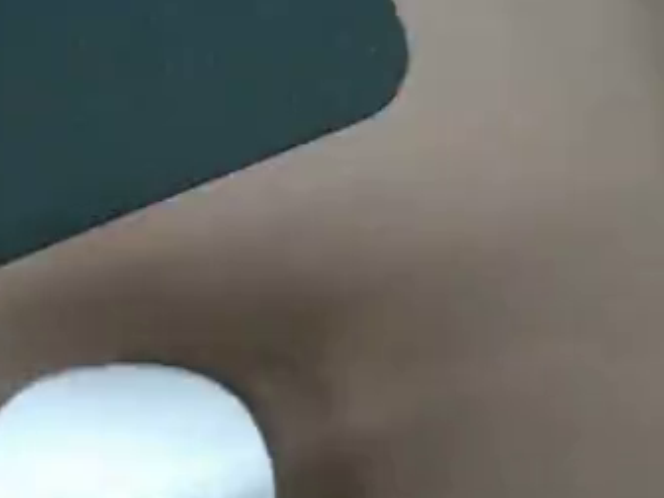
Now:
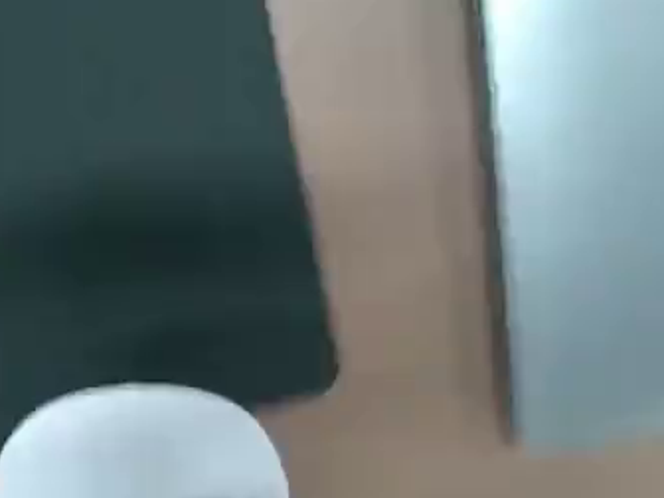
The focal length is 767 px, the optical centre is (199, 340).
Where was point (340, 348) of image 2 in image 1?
[405, 11]
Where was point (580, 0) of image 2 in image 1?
out of view
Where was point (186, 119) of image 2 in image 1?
out of view
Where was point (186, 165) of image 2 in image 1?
out of view
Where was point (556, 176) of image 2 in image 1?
out of view
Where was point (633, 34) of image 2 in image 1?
out of view
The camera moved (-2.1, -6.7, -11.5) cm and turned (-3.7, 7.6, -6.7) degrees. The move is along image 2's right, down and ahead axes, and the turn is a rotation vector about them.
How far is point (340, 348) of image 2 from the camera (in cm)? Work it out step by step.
Match in image 1: (405, 11)
Lens distortion: small
Without the rotation = (405, 11) rotated by (3.7, -7.6, 6.7) degrees = (343, -18)
Shift in y = -18 - 348 = -366 px
Pixels from centre = -18 - 340 = -358 px
Depth = (focal length × move down - pixels from centre × move ahead) / shift = (767 × (-6.7) - (-358) × (-11.5)) / (-366) = (-5138.9 - 4117) / (-366) = -9255.9 / (-366) = 25.3 cm
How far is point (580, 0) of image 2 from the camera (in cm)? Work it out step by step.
Match in image 1: out of view, so can't triangulate
Depth ≈ 21.6 cm
